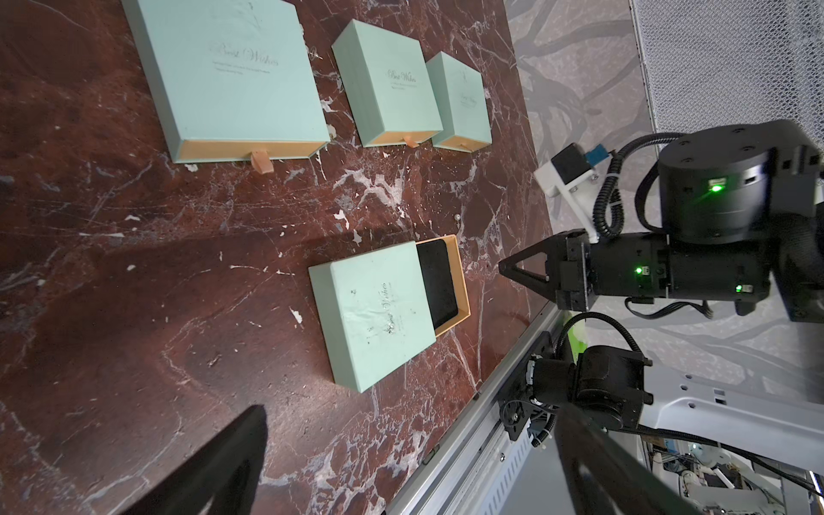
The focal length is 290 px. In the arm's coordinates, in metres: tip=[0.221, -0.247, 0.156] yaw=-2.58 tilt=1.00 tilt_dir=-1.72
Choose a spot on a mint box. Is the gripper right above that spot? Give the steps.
Mint box: at (382, 65)
Spot straight below the gripper: (256, 373)
Offset right in the picture ≈ 0.066 m
Offset up in the picture ≈ 0.246 m
Picture right, in the arm's axes = (cos(yaw), sin(yaw)) = (cos(-2.58), sin(-2.58)) = (-0.846, -0.533)
Picture up, in the arm's axes = (-sin(yaw), cos(yaw)) = (0.533, -0.846)
Move = offset right · picture right + offset up · picture up = 0.066 · (-0.846, -0.533) + 0.246 · (0.533, -0.846) = (0.075, -0.243) m
New position = tip + move = (0.221, -0.247) + (0.075, -0.243) = (0.296, -0.490) m
Distance to move = √(0.075² + (-0.243)²) = 0.254 m
Lined up (within 0.02 m)? 0.254 ≥ 0.02, so no
